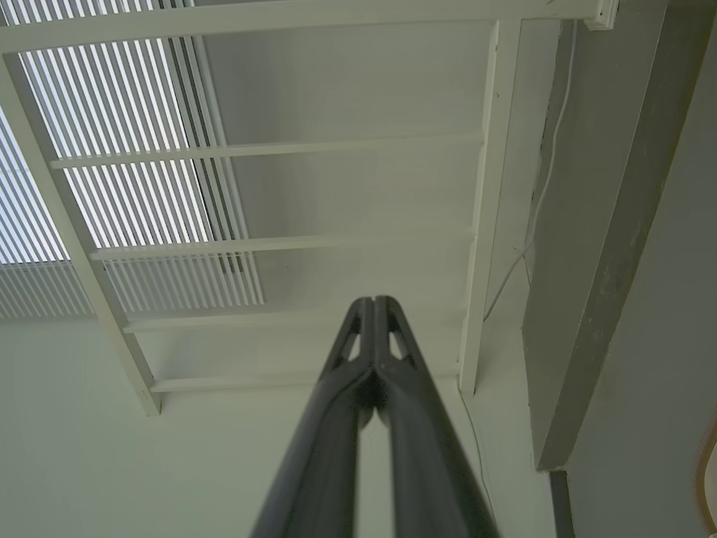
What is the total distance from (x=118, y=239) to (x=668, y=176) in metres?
1.109

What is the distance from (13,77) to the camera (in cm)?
66.0

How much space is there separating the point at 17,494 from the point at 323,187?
1.184m

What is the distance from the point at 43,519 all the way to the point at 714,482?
4.707ft

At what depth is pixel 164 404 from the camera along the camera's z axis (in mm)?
1109

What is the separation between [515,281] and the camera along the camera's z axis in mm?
1089

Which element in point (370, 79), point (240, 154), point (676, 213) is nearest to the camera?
point (676, 213)

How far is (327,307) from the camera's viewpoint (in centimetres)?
117.2

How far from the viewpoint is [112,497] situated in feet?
3.356

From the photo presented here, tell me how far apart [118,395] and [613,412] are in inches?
49.82

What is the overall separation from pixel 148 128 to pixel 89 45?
0.546ft

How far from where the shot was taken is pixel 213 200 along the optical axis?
0.882m

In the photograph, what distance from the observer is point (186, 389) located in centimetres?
108.6

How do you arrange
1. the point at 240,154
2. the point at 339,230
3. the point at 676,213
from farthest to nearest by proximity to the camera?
the point at 339,230 > the point at 240,154 > the point at 676,213

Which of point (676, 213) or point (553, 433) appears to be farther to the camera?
point (553, 433)

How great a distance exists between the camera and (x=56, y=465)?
1.060 meters

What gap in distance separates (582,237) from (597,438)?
463mm

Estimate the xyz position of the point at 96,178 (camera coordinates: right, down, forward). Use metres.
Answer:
(-0.560, -0.195, 0.843)

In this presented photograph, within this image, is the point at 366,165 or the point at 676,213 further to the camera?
the point at 366,165

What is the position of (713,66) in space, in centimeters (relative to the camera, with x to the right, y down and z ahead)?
(48.7, -27.9, 52.1)

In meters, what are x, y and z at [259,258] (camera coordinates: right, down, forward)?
(-0.273, -0.030, 1.102)

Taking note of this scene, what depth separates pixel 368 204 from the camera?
3.466 ft
